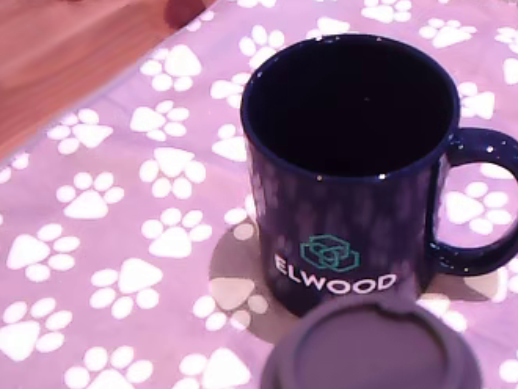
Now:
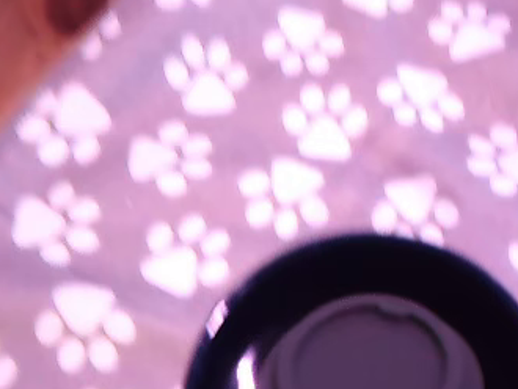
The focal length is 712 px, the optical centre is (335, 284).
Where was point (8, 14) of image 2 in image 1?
[140, 16]
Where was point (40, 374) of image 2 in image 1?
[139, 197]
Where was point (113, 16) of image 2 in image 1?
[210, 11]
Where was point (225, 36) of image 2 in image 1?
[281, 30]
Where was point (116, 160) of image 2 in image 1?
[203, 90]
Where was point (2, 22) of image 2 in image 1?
[136, 20]
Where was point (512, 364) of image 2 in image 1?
[435, 102]
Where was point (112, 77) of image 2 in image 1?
[205, 45]
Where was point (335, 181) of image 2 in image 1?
hidden
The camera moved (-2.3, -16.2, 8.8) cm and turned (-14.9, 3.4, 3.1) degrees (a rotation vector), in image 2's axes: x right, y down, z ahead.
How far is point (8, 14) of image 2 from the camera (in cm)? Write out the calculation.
In image 1: (140, 16)
Lens distortion: small
Corrected for the turn = (140, 16) rotated by (14.9, -3.4, -3.1) degrees = (38, -218)
Disparity in y = -218 - 14 = -232 px
Pixels from centre = -218 - 284 = -502 px
Depth = (focal length * move down - pixels from centre * move ahead) / disparity = (712 * (-16.2) - (-502) * 8.8) / (-232) = (-11534.4 - (-4417.6)) / (-232) = -7116.8 / (-232) = 30.7 cm
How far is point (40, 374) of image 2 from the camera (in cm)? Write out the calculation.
In image 1: (139, 197)
Lens distortion: small
Corrected for the turn = (139, 197) rotated by (14.9, -3.4, -3.1) degrees = (67, 8)
Disparity in y = 8 - 374 = -366 px
Pixels from centre = 8 - 284 = -276 px
Depth = (focal length * move down - pixels from centre * move ahead) / disparity = (712 * (-16.2) - (-276) * 8.8) / (-366) = (-11534.4 - (-2428.8)) / (-366) = -9105.6 / (-366) = 24.9 cm
